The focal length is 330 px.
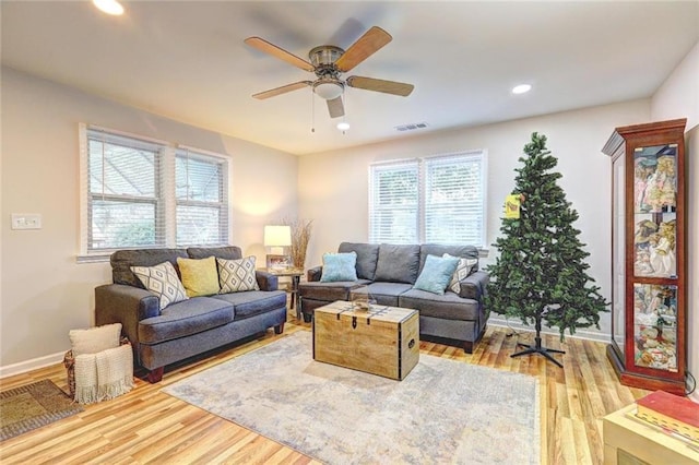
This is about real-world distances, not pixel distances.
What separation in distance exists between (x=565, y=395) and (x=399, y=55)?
9.20 ft

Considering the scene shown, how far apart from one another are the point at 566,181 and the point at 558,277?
52.7 inches

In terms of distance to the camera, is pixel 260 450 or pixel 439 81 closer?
pixel 260 450

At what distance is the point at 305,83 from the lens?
2.42m

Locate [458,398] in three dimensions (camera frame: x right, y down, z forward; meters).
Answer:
(0.78, 1.19, 2.38)

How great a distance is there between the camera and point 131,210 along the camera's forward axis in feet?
11.9

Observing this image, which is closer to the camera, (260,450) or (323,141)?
(260,450)

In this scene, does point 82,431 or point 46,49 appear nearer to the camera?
point 82,431

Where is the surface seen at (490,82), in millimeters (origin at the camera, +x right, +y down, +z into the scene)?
(1260, -1338, 2965)

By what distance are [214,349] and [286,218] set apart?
8.78 feet

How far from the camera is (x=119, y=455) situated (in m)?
1.81

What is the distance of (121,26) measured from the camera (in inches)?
84.0

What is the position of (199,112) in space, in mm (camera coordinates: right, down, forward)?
(-1684, -1341, 3732)

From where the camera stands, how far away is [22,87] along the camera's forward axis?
111 inches

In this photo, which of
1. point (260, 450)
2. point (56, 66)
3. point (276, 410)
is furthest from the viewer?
point (56, 66)

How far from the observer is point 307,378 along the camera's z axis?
2.71 meters

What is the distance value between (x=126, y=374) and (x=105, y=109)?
257 centimetres

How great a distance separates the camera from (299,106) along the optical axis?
11.6ft

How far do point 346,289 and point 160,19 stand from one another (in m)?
2.96

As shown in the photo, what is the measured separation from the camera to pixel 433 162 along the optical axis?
4.59m

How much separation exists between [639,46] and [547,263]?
179 centimetres

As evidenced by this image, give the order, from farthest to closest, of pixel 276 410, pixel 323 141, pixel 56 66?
1. pixel 323 141
2. pixel 56 66
3. pixel 276 410

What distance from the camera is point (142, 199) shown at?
12.2 feet
